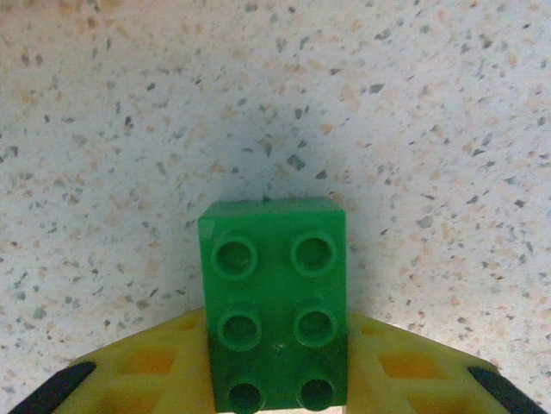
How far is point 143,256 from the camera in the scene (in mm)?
92

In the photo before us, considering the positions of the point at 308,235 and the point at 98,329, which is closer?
the point at 308,235

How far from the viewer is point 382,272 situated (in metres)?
0.10

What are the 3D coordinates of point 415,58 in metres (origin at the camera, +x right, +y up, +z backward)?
(0.036, 0.038, -0.086)

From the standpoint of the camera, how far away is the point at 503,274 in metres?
0.10

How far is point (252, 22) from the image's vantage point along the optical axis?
0.08m

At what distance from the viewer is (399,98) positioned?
8.8cm

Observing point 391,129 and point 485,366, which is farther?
point 391,129

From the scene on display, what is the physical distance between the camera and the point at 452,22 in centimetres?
8.5

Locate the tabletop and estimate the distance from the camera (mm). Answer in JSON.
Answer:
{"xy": [387, 103], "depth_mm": 88}

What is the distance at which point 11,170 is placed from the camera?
0.286 ft

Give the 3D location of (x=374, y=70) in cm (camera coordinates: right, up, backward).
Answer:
(2.6, 3.5, -8.6)

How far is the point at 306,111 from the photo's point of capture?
87 mm

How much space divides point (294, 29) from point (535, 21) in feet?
0.20

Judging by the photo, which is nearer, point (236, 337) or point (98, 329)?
point (236, 337)

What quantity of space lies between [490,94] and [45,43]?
11.5 centimetres

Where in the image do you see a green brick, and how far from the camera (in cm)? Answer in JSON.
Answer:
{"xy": [274, 259], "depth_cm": 7.3}

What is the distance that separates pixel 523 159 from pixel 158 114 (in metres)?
0.10
